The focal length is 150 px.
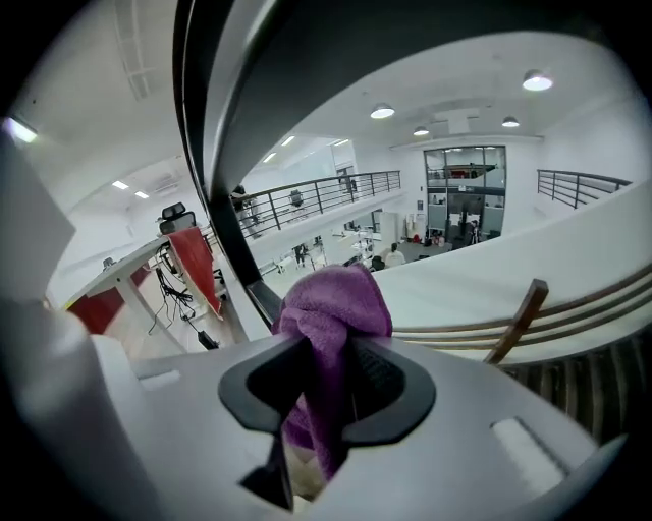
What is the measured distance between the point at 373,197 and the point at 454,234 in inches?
180.26

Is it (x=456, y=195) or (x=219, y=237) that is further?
(x=456, y=195)

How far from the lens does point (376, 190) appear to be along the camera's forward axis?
18.630ft

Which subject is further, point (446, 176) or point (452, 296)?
point (446, 176)

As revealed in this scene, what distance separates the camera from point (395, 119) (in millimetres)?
4511

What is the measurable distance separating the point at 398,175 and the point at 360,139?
323.7 cm

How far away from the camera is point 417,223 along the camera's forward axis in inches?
274.96

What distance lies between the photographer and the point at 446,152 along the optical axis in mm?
4840

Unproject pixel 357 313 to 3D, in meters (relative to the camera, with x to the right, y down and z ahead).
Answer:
(0.016, 0.034, 0.086)

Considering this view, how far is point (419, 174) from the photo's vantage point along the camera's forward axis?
5.99 m

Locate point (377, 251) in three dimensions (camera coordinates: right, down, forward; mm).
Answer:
(2522, -235, 7954)

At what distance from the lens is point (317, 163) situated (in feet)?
19.10

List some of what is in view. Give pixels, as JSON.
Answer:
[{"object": "purple cloth", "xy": [331, 305]}, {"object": "dark handrail", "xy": [199, 122]}]

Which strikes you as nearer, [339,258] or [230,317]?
[230,317]

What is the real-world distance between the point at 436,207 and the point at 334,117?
589.7cm

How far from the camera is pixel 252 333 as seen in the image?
2.748ft

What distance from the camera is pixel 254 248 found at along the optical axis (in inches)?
111.85

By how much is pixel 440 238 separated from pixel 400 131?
517.3 cm
